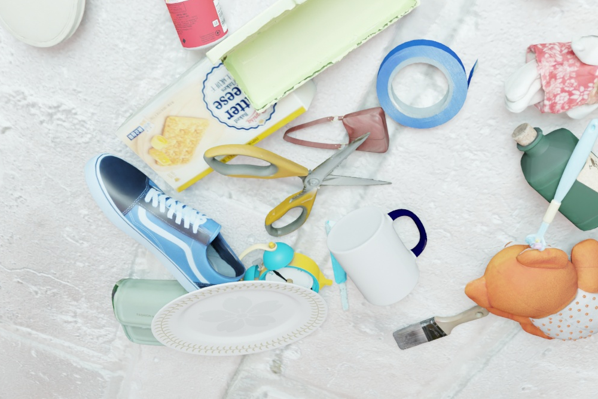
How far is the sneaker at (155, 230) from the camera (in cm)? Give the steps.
Edge pixels: (93, 157), (230, 282)
Real size parallel to the image plane ≈ 23.3 cm
Size in pixels = √((230 − 93)² + (282 − 157)²) = 185 px
Focal length ≈ 550 px
Distance = focal length × real size / size in pixels = 550 × 23.3 / 185 = 69.3 cm
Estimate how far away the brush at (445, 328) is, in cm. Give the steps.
Edge pixels: (395, 341), (488, 311)
Real size parallel to the image plane ≈ 13.8 cm
Size in pixels = √((488 − 395)² + (341 − 311)²) = 98 px
Distance = focal length × real size / size in pixels = 550 × 13.8 / 98 = 77.4 cm
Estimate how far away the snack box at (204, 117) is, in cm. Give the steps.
Edge pixels: (163, 180), (312, 81)
Real size parallel to the image plane ≈ 19.8 cm
Size in pixels = √((312 − 163)² + (180 − 81)²) = 179 px
Distance = focal length × real size / size in pixels = 550 × 19.8 / 179 = 60.8 cm
